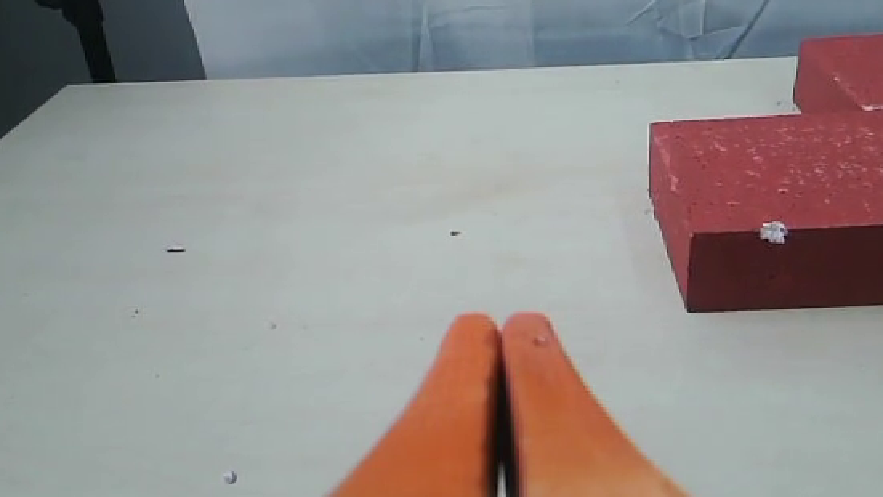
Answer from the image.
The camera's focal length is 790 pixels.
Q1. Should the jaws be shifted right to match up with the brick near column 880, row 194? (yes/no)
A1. yes

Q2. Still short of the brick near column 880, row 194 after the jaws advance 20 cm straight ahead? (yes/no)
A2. yes

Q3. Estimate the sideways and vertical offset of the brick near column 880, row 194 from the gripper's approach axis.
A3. right by 19.3 cm / down by 8.2 cm

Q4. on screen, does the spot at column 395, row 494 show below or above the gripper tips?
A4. below

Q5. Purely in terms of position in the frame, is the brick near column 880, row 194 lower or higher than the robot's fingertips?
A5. higher

